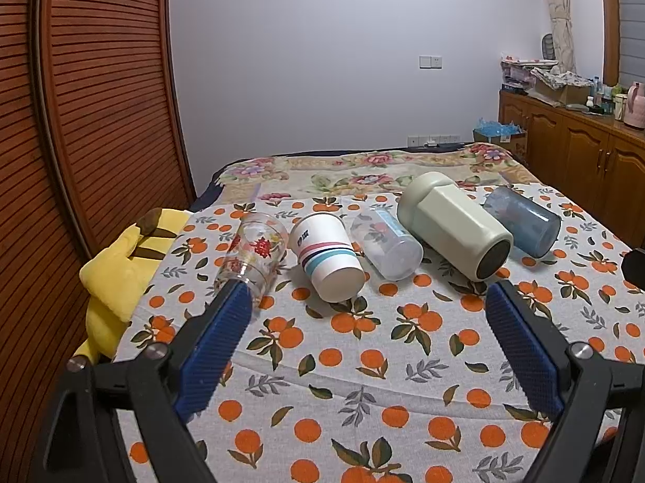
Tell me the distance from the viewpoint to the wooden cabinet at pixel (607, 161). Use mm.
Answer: ~1300 mm
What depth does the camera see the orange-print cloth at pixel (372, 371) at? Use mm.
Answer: ~244 mm
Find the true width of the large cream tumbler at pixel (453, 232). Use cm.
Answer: ~7.3 cm
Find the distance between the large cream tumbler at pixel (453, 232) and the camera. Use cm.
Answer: ~33.8 cm
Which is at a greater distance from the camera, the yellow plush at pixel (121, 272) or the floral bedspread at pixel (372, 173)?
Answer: the floral bedspread
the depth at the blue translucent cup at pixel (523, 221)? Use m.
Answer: ~0.372 m
